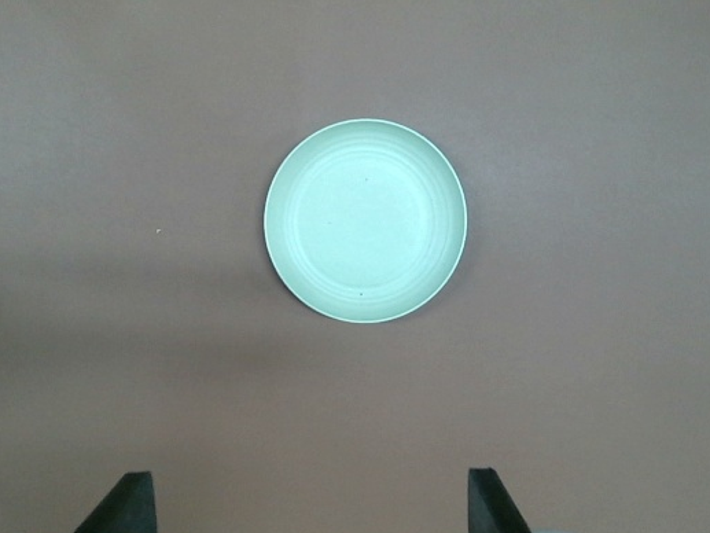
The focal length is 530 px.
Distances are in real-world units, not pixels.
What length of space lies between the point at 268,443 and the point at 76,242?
1.083 feet

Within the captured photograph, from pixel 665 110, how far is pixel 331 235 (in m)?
0.40

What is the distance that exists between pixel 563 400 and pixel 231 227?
44.9cm

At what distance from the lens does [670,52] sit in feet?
1.97

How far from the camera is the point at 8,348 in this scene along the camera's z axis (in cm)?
62.6

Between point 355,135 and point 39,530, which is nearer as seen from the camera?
point 355,135

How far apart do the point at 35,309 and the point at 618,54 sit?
73.3cm

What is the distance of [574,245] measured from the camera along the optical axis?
622 mm

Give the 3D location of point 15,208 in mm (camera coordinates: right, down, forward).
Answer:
(-394, -68, 608)

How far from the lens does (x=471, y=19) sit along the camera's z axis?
59.4 cm

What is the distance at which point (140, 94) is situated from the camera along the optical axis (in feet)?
1.96

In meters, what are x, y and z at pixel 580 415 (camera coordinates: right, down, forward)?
(0.276, 0.183, 0.645)

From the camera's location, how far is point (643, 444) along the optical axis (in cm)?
65.1

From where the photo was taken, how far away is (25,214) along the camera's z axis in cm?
60.9

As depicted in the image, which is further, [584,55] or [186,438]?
[186,438]

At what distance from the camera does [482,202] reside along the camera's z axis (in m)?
0.62

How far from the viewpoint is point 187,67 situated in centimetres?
59.4

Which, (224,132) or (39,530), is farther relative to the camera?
(39,530)

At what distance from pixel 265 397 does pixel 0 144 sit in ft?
1.38

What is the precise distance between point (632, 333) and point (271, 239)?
442 millimetres

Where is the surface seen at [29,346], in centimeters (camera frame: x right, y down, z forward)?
(-39.2, 9.7, 62.6)
